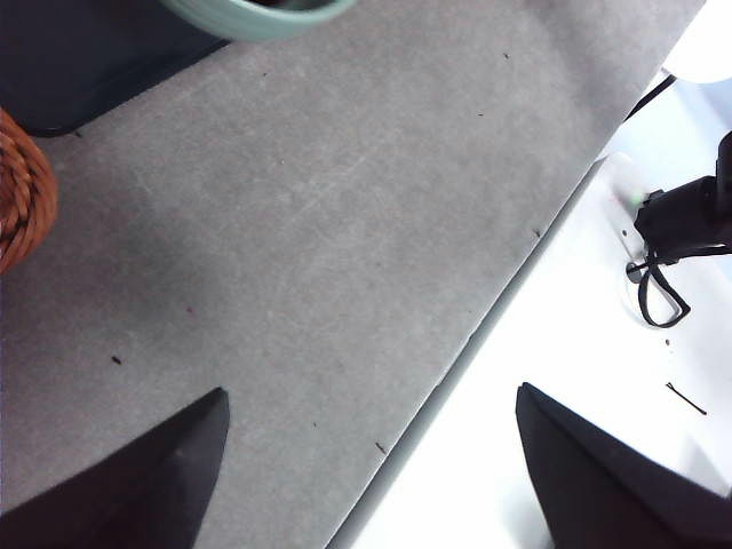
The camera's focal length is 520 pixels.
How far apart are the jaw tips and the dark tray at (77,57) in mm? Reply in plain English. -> Right now, the dark tray at (77,57) is 273 mm from the gripper tips.
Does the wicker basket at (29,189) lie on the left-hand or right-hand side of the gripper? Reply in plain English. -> From the hand's current position, the wicker basket at (29,189) is to the left.
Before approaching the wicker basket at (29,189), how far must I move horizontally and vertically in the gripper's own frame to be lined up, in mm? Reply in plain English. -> In the end effector's frame, pointing the fingers straight at the wicker basket at (29,189) calls for a shift of 139 mm left and 30 mm up.
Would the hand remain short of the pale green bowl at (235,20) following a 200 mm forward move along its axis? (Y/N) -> N
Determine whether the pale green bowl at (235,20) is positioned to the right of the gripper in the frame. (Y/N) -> N
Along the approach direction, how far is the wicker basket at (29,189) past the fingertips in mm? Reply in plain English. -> Moving straight along its axis, the tool tip reaches the level of the wicker basket at (29,189) after 102 mm.
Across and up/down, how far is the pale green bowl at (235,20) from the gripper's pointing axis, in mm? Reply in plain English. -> The in-plane displacement from the gripper axis to the pale green bowl at (235,20) amounts to 59 mm left and 94 mm up.
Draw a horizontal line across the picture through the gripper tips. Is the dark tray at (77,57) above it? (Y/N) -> Y.
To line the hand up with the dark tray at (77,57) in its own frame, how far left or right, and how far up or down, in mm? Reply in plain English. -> To line the gripper up with the dark tray at (77,57) in its own frame, it should move 163 mm left and 83 mm up.
